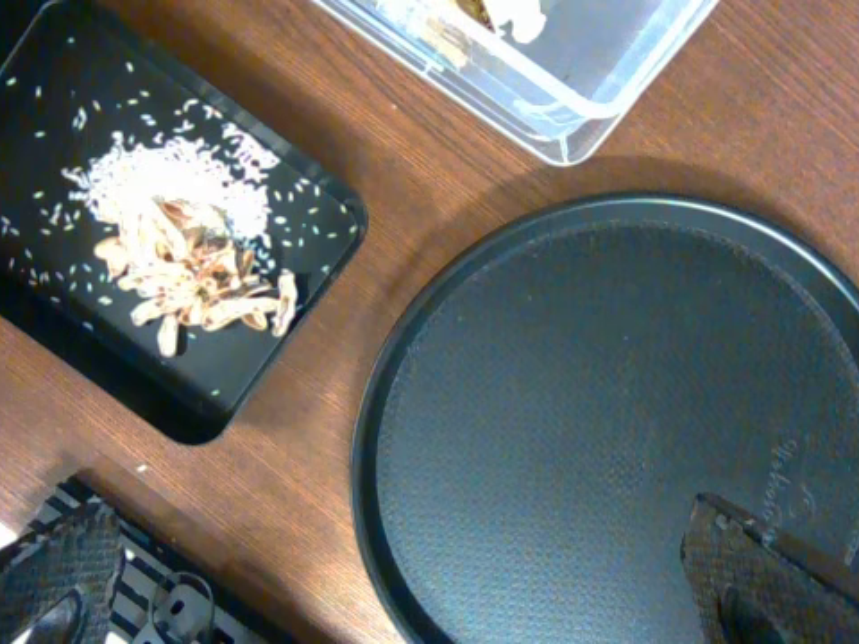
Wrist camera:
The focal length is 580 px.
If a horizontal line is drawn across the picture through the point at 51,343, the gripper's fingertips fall below it.
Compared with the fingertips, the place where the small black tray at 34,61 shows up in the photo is higher.
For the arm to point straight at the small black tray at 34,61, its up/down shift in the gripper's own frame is 2.4 inches up.
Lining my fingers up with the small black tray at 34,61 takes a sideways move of 9.6 inches left.
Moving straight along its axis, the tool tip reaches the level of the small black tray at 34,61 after 13.4 inches.
